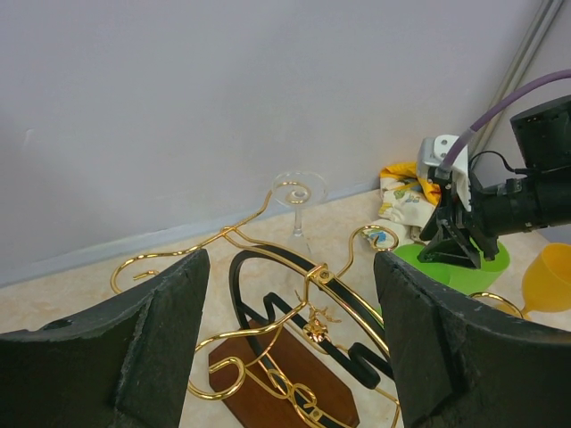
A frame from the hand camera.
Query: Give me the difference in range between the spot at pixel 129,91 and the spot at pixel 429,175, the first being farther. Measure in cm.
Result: about 14.1 cm
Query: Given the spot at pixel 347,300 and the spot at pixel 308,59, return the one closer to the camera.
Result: the spot at pixel 347,300
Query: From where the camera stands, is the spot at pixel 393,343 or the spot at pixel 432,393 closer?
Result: the spot at pixel 432,393
